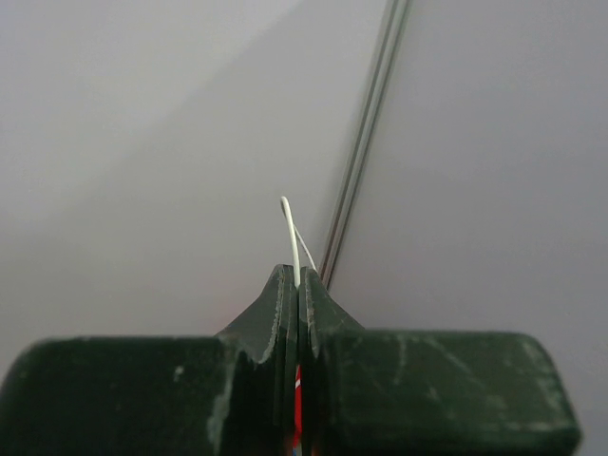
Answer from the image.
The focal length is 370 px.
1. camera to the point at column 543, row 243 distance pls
It's 55.6 cm away.
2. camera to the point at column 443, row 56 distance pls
It's 62.6 cm away.
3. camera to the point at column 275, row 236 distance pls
It's 74.4 cm away.
